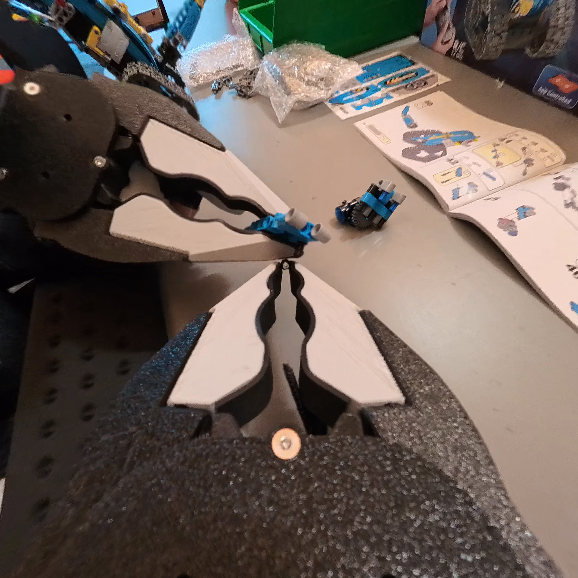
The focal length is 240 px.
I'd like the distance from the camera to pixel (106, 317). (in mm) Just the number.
197
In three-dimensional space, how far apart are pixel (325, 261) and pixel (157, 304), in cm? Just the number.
15.7
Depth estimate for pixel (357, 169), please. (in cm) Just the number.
28.0
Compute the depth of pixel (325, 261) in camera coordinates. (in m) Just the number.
0.224
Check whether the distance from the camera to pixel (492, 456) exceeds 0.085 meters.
yes
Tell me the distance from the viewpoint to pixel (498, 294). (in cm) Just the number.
18.7
